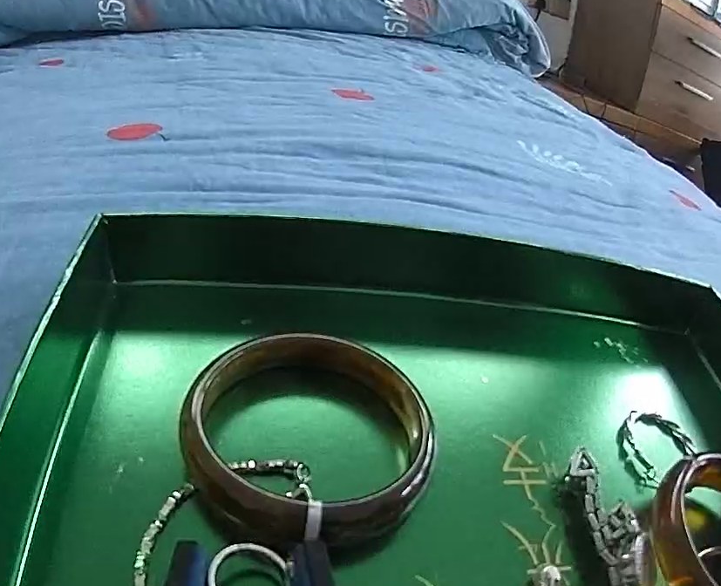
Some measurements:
In this image, which is closer: the green tray at [82, 315] or point [153, 459]? The nearer one is point [153, 459].
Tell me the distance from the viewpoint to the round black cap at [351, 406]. This image doesn't seem to have a round black cap in it.
